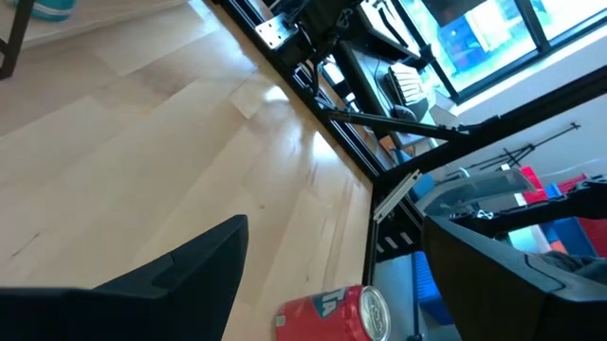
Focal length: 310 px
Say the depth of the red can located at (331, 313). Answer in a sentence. Seen from the camera, the red can located at (331, 313) lies at a depth of 30.8 cm.
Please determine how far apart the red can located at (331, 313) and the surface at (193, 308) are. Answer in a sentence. A straight line from the red can located at (331, 313) to the surface at (193, 308) would be 27.2 cm long.
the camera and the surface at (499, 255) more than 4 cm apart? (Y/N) Y
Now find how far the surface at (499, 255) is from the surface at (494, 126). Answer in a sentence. The surface at (494, 126) and the surface at (499, 255) are 61.6 cm apart.
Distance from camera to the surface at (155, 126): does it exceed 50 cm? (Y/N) N
